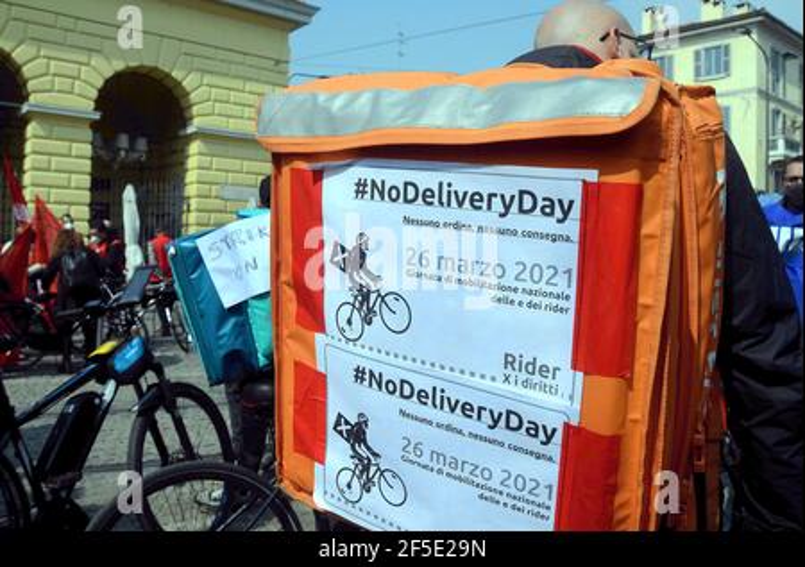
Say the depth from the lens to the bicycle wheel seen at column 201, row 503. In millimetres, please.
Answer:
4348 mm
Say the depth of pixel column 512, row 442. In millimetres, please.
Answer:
2941 mm
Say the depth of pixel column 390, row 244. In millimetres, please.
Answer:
3100 mm
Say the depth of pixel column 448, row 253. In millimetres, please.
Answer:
2992 mm
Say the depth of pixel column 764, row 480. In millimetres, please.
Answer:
2914 mm
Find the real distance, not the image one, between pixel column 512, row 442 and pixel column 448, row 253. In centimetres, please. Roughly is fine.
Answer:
50 cm
